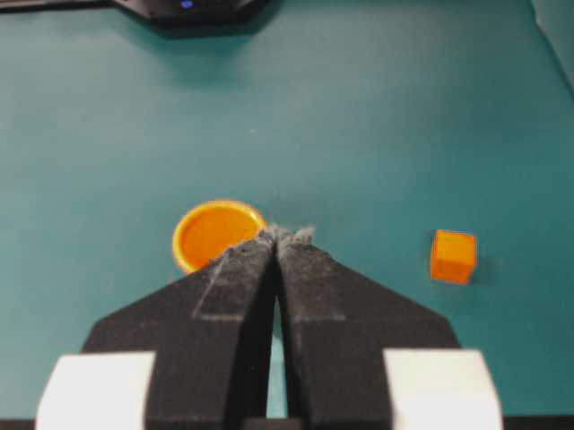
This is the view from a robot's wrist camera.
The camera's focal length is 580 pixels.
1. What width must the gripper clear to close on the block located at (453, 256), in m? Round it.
0.03m
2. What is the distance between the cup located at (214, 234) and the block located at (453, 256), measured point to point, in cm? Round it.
17cm
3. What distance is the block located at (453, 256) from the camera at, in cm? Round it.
41cm
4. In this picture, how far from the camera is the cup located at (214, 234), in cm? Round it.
39cm
